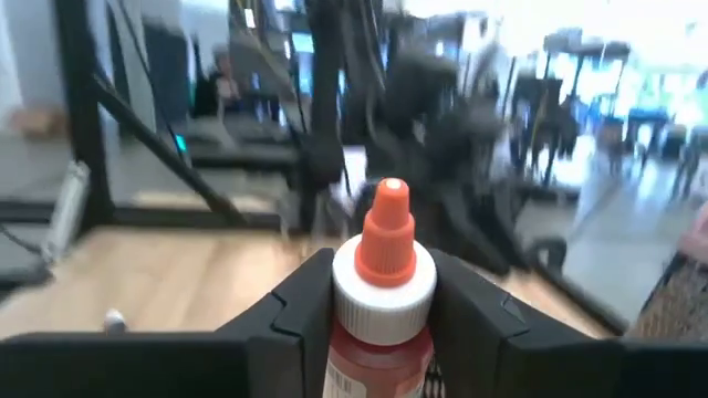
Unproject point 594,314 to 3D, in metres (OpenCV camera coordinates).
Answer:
(0.333, 0.155, 0.486)

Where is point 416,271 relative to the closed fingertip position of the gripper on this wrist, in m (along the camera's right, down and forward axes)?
(0.006, -0.001, -0.020)

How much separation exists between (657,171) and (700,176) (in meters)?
0.395

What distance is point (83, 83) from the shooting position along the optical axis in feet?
1.713

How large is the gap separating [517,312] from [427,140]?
10.67 inches

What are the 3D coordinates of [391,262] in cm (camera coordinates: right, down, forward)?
(0.9, 1.4, 8.4)

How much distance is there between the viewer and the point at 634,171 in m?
4.003

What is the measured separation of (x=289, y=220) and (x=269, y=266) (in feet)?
0.420

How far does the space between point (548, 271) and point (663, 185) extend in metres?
4.670

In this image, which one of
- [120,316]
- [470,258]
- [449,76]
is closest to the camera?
[470,258]

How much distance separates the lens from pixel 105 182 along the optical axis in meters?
0.577

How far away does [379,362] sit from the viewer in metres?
0.088

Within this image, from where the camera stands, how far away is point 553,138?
399.5 cm

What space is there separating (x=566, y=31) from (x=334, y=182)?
4074 mm

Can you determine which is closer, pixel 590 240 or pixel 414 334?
pixel 414 334

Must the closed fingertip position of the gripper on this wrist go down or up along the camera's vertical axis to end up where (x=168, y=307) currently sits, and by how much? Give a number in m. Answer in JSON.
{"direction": "down", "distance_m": 0.108}

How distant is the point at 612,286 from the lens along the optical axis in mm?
2397

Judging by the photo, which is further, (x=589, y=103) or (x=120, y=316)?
(x=589, y=103)

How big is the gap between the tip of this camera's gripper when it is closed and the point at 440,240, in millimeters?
183

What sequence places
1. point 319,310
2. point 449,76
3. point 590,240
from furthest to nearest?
point 590,240 > point 449,76 > point 319,310

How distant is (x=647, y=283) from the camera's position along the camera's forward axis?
2.466 meters

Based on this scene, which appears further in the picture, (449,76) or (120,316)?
(120,316)

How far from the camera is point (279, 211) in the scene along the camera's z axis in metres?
0.692

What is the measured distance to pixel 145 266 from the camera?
0.502 metres

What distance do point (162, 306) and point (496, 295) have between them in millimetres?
444

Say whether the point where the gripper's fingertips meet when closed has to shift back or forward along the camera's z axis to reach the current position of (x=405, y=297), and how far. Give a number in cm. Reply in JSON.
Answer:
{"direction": "back", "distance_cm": 2.5}

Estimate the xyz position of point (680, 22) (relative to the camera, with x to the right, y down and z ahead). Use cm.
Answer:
(324.5, -175.4, 351.6)
